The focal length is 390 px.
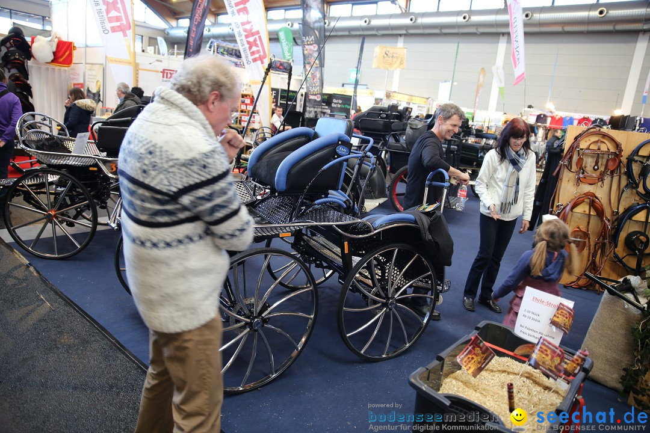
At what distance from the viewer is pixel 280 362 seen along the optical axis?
8.04ft

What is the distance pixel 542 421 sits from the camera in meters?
1.69

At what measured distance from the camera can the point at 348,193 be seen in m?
3.04

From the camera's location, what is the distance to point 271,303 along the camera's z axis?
3.09 metres

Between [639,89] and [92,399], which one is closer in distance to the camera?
[92,399]

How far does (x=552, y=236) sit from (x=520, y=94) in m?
14.8

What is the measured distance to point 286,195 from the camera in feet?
8.99

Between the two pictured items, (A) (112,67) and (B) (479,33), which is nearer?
(A) (112,67)

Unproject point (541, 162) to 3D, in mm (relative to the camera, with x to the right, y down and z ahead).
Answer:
(4929, -1227, 8898)

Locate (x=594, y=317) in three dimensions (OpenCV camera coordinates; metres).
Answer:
(1.81, 0.68, 2.62)

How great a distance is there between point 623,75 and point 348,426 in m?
16.0

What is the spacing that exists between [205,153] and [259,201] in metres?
1.56

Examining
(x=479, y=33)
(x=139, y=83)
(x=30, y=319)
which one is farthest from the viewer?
(x=479, y=33)

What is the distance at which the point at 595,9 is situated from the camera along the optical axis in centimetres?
1202

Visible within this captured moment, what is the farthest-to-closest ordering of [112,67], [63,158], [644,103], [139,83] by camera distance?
[644,103] → [139,83] → [112,67] → [63,158]

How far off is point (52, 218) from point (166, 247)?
3.03 metres

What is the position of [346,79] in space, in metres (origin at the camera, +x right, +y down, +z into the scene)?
(1.11, -6.90, 19.69)

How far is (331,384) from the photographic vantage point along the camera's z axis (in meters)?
2.32

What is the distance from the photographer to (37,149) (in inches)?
144

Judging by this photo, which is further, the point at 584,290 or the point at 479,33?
the point at 479,33

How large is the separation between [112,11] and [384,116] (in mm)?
5061

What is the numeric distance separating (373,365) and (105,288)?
220cm

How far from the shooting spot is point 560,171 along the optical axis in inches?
157
